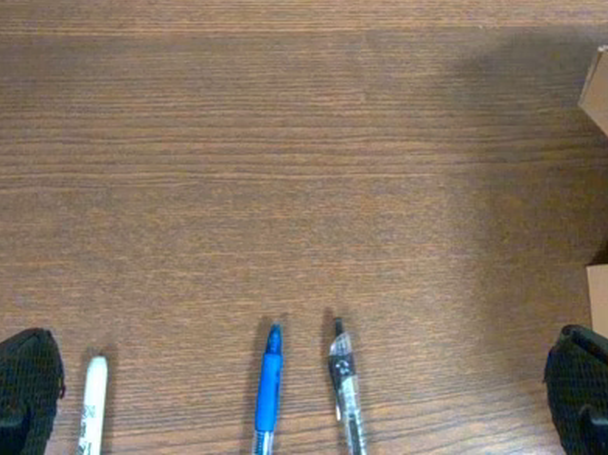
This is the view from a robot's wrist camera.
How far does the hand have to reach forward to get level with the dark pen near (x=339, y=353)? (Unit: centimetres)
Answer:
Roughly 14.6 centimetres ahead of the tips.
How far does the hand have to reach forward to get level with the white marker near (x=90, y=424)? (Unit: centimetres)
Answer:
Roughly 11.4 centimetres ahead of the tips.
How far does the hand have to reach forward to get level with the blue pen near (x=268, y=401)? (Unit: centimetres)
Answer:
Roughly 12.5 centimetres ahead of the tips.
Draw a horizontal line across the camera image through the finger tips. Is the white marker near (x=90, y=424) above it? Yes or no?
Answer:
No.
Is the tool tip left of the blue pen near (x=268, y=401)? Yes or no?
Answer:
no
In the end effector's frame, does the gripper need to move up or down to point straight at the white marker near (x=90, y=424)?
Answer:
The gripper should go down.
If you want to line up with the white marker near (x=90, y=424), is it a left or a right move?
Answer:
The white marker near (x=90, y=424)? left.
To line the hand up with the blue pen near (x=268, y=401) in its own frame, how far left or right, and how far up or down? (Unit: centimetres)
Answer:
Go 2.4 centimetres to the left and 16.3 centimetres down.
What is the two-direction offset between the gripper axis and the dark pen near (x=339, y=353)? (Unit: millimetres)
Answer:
In gripper coordinates, pointing the fingers straight at the dark pen near (x=339, y=353) calls for a shift of 16 millimetres to the right and 147 millimetres down.
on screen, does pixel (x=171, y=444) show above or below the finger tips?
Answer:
In the picture, pixel (x=171, y=444) is below the finger tips.
